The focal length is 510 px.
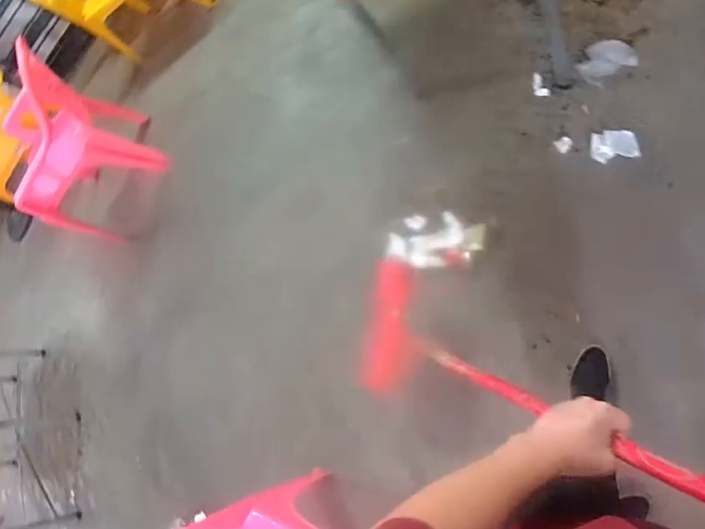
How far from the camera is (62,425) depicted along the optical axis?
1.981m

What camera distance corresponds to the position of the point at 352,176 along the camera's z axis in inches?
59.52

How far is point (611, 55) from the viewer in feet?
3.853

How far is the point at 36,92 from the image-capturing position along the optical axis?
1.240 m

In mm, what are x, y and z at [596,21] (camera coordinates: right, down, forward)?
(633, -712, 1192)

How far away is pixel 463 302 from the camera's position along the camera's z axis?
1317mm

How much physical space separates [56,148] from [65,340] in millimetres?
945

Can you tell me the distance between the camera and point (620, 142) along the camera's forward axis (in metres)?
1.145

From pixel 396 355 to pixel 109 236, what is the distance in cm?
130.3

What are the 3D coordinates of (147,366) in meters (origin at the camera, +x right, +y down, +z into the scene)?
(-0.788, 0.353, 1.806)

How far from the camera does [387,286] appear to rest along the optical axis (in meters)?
1.401

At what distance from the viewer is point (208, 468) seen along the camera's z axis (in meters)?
1.625

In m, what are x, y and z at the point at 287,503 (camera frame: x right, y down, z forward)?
(-0.164, 0.539, 1.077)

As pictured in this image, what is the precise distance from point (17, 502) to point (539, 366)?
265.0 centimetres

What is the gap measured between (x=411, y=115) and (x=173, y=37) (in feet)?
3.815

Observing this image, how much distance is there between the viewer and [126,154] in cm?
171.0
